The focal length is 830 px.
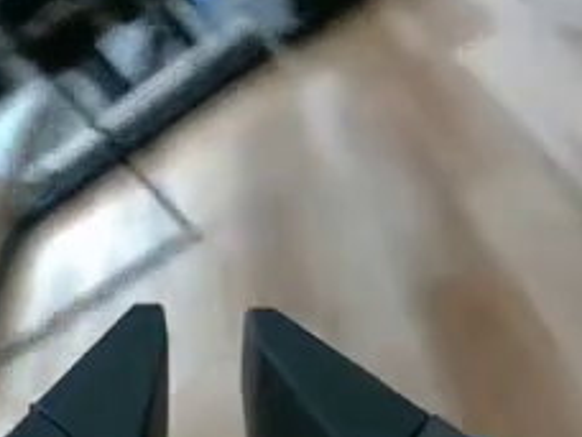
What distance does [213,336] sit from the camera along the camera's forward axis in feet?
1.505

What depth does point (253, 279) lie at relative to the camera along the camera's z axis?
48.1cm

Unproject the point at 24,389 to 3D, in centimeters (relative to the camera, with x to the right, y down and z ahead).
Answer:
(-18.2, 11.7, 54.5)

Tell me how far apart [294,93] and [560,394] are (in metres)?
0.397

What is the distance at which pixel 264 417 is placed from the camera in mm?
95

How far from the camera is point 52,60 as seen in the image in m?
0.445

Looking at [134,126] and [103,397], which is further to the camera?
[134,126]

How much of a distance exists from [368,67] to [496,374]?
1.068 feet

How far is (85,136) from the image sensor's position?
85.8 cm

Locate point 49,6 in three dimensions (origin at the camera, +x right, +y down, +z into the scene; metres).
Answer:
(-0.131, -0.115, 0.433)

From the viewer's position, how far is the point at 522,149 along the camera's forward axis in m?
0.427

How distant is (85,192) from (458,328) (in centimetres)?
50.2

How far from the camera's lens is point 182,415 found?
42.0 cm

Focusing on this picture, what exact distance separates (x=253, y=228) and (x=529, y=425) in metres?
0.256

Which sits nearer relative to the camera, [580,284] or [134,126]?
[580,284]

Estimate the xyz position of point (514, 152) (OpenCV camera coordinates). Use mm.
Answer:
(106, -32, 427)

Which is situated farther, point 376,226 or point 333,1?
point 333,1

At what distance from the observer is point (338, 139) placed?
0.550 metres

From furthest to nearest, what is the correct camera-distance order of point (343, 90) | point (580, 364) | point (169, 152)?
point (169, 152) > point (343, 90) > point (580, 364)

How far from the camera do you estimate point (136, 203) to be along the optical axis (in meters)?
0.680

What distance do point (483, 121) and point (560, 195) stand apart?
92 millimetres

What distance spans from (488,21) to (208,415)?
1.017ft

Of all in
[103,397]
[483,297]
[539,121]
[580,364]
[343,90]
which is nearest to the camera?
[103,397]
